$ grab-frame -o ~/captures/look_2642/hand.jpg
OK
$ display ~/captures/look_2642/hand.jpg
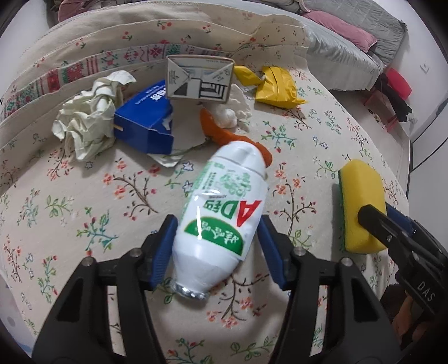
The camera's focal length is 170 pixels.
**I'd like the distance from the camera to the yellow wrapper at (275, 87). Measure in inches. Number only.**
7.7

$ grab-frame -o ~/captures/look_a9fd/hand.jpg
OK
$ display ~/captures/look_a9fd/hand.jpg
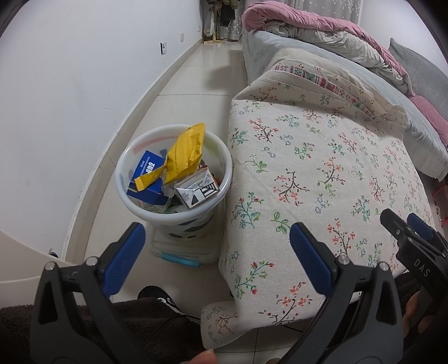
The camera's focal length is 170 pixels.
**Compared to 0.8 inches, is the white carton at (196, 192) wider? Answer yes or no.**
yes

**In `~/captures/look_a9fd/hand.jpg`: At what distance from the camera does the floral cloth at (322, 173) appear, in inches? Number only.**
9.3

